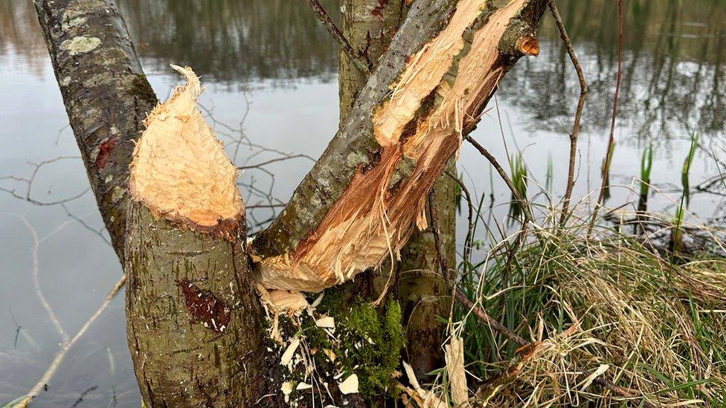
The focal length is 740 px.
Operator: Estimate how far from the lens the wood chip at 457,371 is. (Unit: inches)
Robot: The wood chip at 457,371 sits about 38.5 inches away.
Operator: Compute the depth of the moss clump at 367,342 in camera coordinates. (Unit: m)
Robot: The camera is 0.930 metres from the moss clump at 367,342.
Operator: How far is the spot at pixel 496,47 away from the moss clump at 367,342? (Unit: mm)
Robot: The distance is about 404 millimetres.
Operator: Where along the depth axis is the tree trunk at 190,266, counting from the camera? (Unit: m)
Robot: Close to 0.788 metres.
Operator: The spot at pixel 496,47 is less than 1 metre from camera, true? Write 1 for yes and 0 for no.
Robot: 1
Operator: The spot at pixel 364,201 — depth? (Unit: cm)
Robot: 81.2 centimetres.
